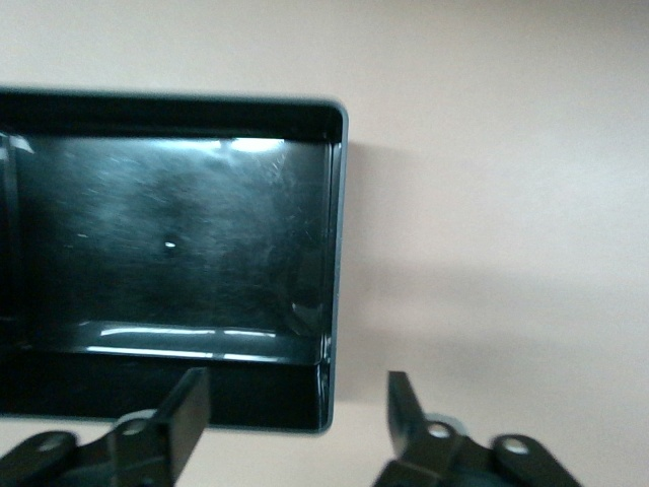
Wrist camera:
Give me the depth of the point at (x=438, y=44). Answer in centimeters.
About 34.7 centimeters from the camera.
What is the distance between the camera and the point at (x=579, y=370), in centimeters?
I'd estimate 38.5 centimeters.
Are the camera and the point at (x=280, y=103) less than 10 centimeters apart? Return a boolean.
False
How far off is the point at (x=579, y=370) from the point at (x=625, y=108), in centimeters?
Estimated: 25.2 centimeters.
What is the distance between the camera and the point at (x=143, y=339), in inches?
That's 14.6 inches.
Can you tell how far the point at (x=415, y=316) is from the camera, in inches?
Approximately 15.0 inches.
